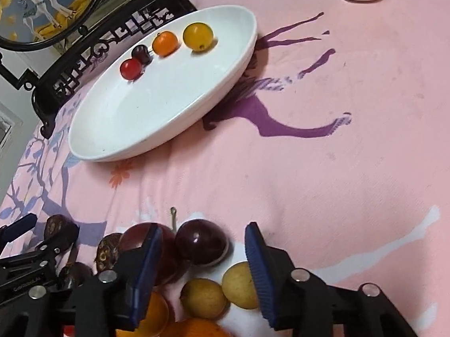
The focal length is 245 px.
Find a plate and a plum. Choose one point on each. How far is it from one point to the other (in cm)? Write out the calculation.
Plate: at (112, 115), depth: about 29.4 cm
Plum: at (202, 242), depth: about 12.3 cm
Gap across the image: about 15.7 cm
Depth gap = 29.4 - 12.3 = 17.1 cm
Total distance = sqrt(gap across the image^2 + depth gap^2) = sqrt(15.7^2 + 17.1^2) = 23.2 cm
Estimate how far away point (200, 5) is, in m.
0.403
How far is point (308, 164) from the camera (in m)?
0.141
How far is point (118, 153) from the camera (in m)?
0.182
